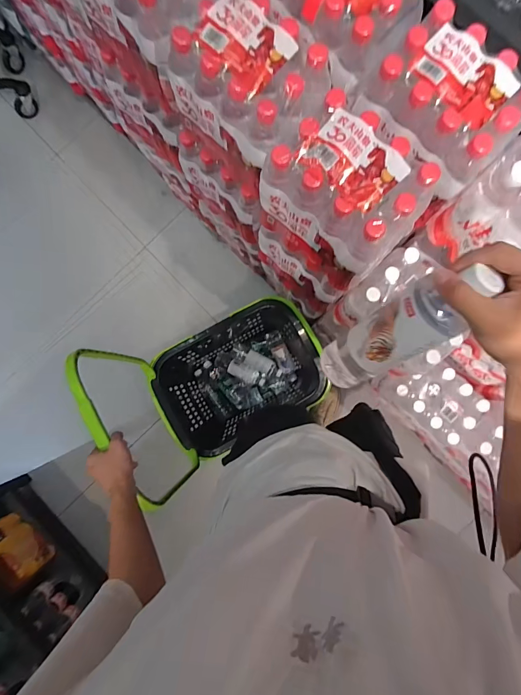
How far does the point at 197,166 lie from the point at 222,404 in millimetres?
900

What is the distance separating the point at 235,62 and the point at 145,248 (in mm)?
1202

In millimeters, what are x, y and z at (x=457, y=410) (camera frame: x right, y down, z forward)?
(524, 168, 948)

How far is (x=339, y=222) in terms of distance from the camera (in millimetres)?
593

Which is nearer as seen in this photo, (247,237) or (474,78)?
(474,78)

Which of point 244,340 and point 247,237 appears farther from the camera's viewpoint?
point 244,340

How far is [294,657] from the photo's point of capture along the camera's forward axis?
23.3 cm

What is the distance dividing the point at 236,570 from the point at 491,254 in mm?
344

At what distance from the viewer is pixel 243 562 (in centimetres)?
32.4

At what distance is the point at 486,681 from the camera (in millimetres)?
196

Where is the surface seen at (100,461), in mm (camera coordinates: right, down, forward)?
(-279, 198, 617)

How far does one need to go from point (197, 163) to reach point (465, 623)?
881 mm

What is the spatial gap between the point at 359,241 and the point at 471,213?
0.202m

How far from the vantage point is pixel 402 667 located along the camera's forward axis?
20.6 cm

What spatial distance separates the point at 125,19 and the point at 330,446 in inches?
32.07

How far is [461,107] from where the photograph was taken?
1.741 feet

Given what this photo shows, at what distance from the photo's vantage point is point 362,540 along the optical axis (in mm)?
326

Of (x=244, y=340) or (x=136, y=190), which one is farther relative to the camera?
(x=136, y=190)

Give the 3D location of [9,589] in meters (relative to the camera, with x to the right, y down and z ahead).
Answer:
(-0.837, 0.806, 1.183)

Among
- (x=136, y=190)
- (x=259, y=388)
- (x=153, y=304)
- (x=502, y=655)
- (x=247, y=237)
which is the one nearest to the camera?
(x=502, y=655)

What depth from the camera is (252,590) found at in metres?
0.291

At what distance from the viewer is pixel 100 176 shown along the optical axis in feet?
5.093

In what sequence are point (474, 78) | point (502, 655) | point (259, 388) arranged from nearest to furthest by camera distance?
point (502, 655)
point (474, 78)
point (259, 388)
